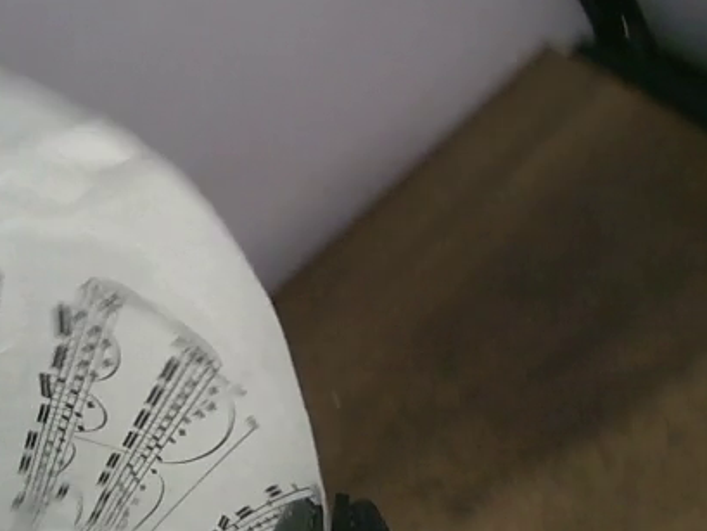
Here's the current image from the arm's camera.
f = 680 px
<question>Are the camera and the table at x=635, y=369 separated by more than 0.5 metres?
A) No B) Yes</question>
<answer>A) No</answer>
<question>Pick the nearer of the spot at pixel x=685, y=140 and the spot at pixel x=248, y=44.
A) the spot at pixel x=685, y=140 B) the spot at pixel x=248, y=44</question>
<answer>A) the spot at pixel x=685, y=140</answer>
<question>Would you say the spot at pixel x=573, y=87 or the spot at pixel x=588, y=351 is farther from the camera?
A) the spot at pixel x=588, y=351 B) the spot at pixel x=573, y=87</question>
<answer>B) the spot at pixel x=573, y=87</answer>
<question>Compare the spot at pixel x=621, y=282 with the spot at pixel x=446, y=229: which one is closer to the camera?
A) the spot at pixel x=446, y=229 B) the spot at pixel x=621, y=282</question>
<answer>B) the spot at pixel x=621, y=282</answer>
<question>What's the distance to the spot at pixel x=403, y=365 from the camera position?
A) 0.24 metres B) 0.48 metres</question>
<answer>B) 0.48 metres</answer>
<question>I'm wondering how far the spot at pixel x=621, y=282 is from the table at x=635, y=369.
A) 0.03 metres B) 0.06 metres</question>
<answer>B) 0.06 metres</answer>
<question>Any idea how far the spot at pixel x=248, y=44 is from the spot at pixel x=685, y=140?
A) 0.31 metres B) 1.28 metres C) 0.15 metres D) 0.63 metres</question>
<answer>A) 0.31 metres</answer>
